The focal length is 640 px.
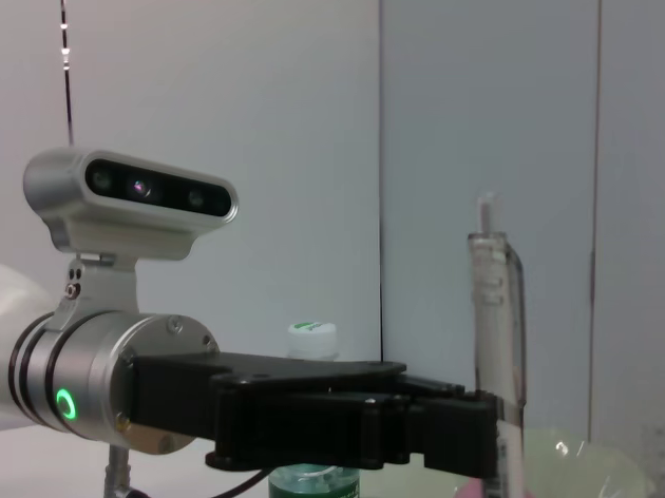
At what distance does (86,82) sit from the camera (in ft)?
2.368

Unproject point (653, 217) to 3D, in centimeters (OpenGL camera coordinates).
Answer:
(25.6, 2.5, -51.1)

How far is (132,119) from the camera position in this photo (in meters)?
0.747

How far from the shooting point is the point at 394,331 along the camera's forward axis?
89.6 cm

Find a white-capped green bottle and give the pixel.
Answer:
(312,341)

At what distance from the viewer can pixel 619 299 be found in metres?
0.545

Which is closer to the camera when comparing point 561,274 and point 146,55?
point 561,274

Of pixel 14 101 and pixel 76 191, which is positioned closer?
pixel 76 191

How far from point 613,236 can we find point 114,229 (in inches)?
16.84

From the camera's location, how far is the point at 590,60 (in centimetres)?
55.8

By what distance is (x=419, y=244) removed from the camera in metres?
0.822

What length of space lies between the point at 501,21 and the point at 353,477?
1.579ft

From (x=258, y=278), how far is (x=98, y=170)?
578 millimetres

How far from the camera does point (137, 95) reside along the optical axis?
0.746m

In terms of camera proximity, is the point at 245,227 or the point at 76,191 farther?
the point at 245,227

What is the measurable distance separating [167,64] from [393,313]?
0.436m

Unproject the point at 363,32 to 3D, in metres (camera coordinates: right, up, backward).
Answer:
(0.042, 0.291, -0.860)

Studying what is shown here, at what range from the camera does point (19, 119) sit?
27.50 inches

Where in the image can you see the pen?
(493, 310)
